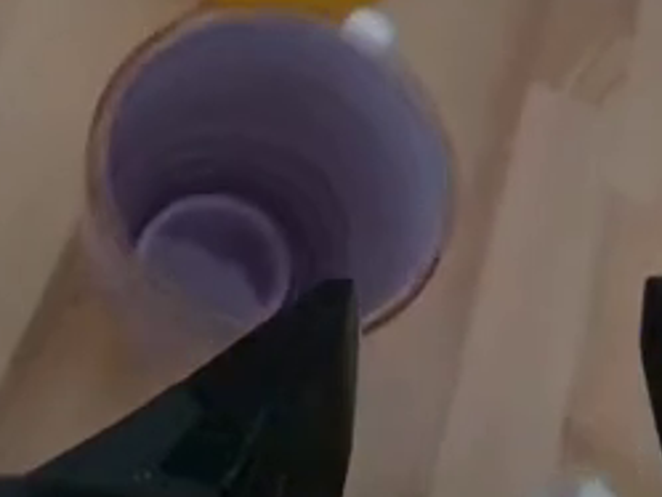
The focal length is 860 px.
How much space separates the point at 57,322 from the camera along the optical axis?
0.272 metres

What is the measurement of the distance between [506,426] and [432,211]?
0.134 meters

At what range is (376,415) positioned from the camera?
0.973 ft

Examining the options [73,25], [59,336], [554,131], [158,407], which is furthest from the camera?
[554,131]

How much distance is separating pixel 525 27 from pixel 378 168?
0.169 m

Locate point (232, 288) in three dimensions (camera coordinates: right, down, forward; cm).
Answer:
(-3.1, 1.3, 29.2)

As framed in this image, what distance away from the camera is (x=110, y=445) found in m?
0.068

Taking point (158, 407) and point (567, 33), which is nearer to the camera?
point (158, 407)

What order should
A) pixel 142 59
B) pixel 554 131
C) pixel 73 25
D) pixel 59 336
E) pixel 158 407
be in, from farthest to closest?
1. pixel 554 131
2. pixel 73 25
3. pixel 59 336
4. pixel 142 59
5. pixel 158 407

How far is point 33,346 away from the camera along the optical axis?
0.880 feet

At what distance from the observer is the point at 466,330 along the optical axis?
12.46 inches

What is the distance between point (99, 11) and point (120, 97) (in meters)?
0.122

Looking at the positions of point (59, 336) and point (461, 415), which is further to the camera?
point (461, 415)

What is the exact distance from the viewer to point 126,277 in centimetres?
19.6

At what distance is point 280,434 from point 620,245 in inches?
12.00

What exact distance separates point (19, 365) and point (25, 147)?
0.224ft

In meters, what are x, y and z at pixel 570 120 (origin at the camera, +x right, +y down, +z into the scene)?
(0.103, -0.055, 0.360)

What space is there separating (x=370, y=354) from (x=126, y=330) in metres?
0.081

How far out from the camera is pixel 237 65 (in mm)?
222

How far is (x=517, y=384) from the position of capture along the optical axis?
317 mm

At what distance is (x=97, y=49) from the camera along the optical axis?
0.300 meters

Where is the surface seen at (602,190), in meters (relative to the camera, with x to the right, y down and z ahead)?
(0.115, -0.025, 0.355)

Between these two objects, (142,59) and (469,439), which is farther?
(469,439)
